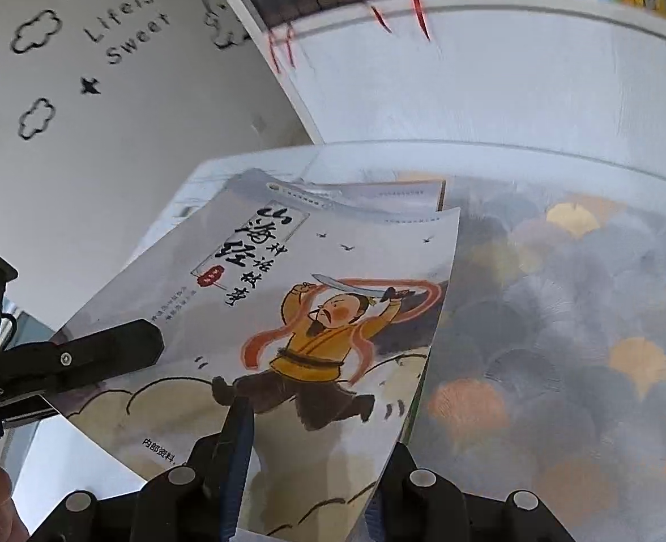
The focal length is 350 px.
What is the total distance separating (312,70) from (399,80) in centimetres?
10.5

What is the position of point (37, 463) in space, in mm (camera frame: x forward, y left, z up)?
(307, 423, -262)

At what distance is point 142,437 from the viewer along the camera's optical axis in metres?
0.110

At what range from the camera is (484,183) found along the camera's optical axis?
32.2cm

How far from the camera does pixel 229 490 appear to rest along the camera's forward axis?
69 mm

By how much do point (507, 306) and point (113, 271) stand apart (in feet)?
4.736

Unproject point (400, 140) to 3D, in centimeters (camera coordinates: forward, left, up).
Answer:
(42.0, -8.8, 16.7)

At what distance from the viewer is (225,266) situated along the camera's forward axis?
0.178 m

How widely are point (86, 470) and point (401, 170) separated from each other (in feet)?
1.636

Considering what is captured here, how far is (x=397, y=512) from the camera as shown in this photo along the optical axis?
6.6 cm

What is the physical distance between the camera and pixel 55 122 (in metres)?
0.926

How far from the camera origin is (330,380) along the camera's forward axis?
12.4 cm

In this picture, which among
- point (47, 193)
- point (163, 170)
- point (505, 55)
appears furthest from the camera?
point (163, 170)

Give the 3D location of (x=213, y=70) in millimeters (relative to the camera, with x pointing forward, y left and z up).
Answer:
(1502, 567, 1048)

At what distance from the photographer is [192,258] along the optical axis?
0.599 ft

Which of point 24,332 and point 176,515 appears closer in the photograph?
point 176,515

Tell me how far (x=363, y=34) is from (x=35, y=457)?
69.7 centimetres

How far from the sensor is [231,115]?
165.9 cm

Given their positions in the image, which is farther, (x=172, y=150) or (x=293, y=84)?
(x=172, y=150)

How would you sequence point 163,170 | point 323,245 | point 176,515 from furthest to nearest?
point 163,170
point 323,245
point 176,515

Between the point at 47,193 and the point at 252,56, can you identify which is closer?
the point at 47,193

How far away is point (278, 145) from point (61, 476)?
1.982 m

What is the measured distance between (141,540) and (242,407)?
0.061m
